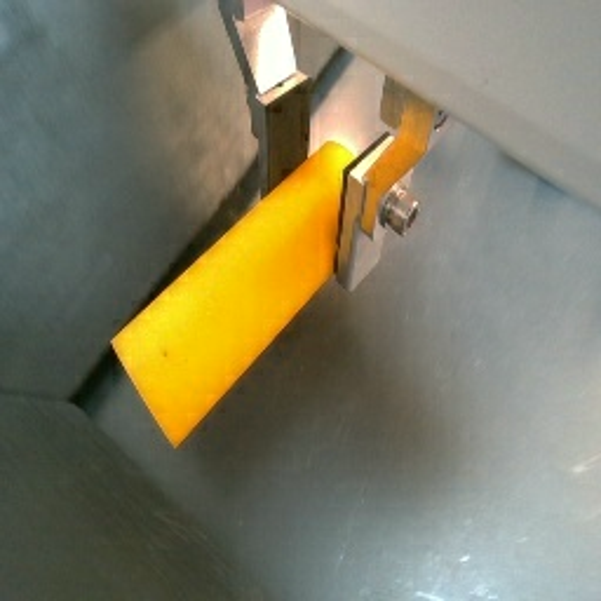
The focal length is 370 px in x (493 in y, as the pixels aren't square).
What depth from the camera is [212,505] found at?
0.429 feet

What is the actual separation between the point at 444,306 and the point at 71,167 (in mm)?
164

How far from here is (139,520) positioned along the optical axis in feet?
0.369

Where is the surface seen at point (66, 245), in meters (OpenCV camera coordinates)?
(-0.089, -0.017, 0.143)

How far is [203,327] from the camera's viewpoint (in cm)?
11.7

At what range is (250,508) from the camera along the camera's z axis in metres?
0.130

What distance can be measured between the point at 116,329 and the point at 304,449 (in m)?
0.085

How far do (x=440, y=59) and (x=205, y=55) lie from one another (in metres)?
0.156

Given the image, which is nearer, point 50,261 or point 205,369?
point 205,369

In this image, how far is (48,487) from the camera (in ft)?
0.346

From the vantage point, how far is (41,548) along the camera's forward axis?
9.1 cm

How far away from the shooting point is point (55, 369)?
0.138m

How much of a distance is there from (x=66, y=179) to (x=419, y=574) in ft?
0.556

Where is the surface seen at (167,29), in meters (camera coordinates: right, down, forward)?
(-0.060, -0.099, 0.175)

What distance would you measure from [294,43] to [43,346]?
182mm

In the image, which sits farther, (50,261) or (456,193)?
(456,193)

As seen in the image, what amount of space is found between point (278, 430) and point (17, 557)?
0.269ft

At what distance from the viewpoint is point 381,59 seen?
6.9 cm

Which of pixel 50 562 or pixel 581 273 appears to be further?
pixel 581 273

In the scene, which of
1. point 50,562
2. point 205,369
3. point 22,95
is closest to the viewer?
point 50,562

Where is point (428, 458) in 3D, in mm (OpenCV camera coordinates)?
(51, 44, 137)

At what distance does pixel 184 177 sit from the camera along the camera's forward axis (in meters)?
0.174

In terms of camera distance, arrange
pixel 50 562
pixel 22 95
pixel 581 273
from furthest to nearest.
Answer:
pixel 581 273, pixel 22 95, pixel 50 562
